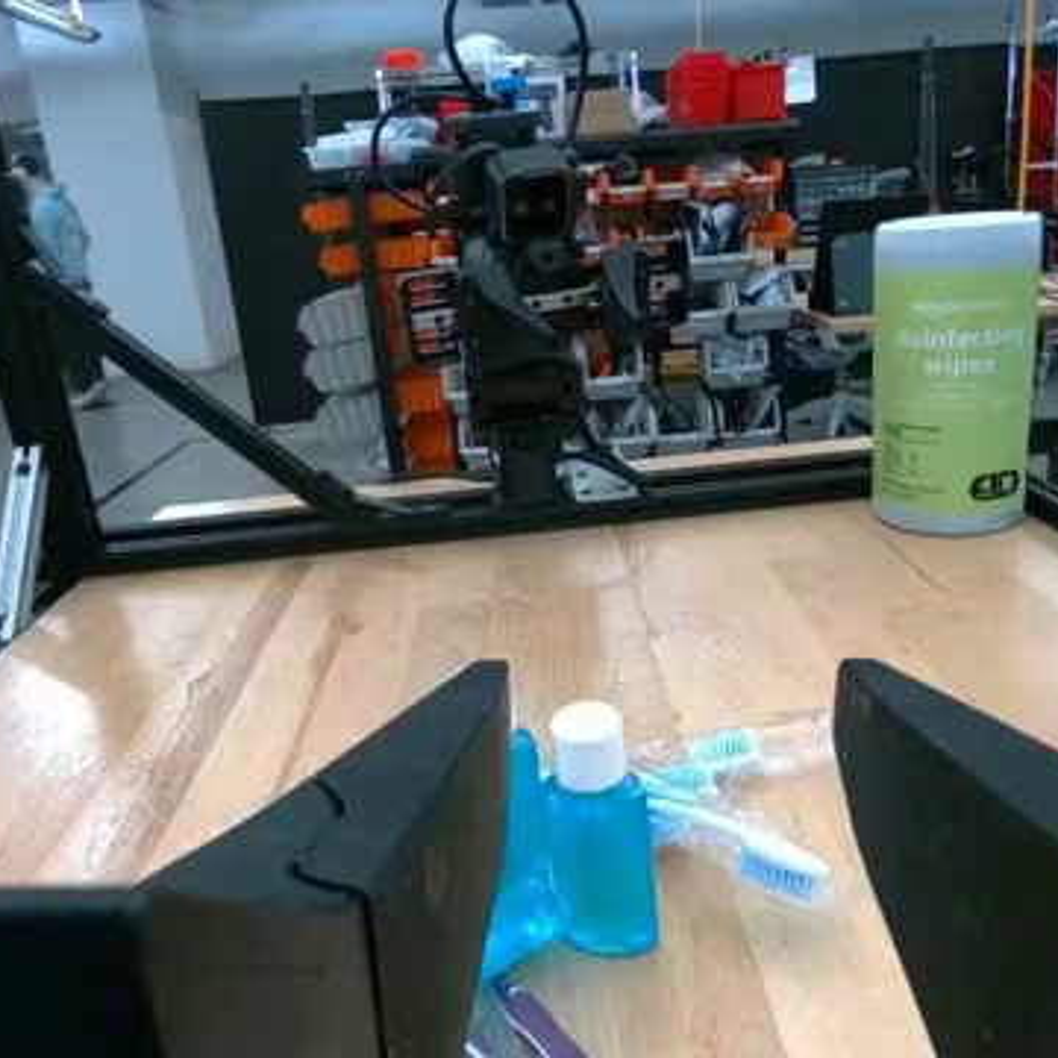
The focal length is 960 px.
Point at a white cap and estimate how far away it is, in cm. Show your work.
Pixel: (586, 724)
Edge pixels: (583, 704), (594, 792)
Size in pixels = √((594 - 583)² + (792 - 704)²) = 89 px
True size ≈ 2.7 cm
Depth = focal length · true size / size in pixels = 960 · 2.7 / 89 = 29.1 cm
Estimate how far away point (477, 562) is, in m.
0.70
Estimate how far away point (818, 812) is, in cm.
39.2
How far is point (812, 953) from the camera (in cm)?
32.1
